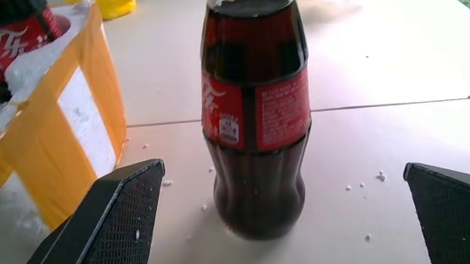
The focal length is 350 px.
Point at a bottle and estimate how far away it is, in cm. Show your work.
Location: (256, 112)
Opposite edges: (202, 90), (307, 88)
Size in pixels = √((307 − 202)² + (90 − 88)²) = 105 px
Actual size ≈ 4.9 cm
Distance from the camera = focal length × actual size / size in pixels = 350 × 4.9 / 105 = 16.3 cm
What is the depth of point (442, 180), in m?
0.084
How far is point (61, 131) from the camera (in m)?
0.189
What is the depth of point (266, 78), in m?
0.150
